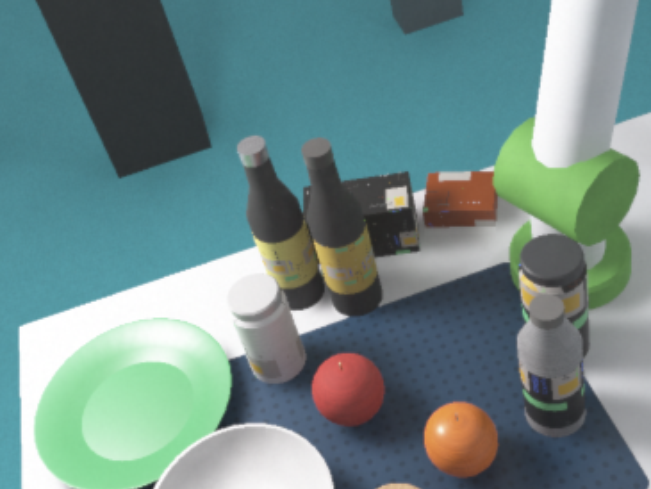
The segment joining the bottle near (x=279, y=229) and pixel (x=79, y=216) has a length of 178 centimetres.
Out of the bottle near (x=279, y=229) and pixel (x=309, y=127), the one further from the camera is pixel (x=309, y=127).
The camera is separated from the box near (x=461, y=198) by 116 centimetres.
From the viewpoint of this photo, pixel (x=275, y=284) is 100 centimetres away.
Pixel (x=361, y=191) lies at roughly 114 centimetres from the camera.
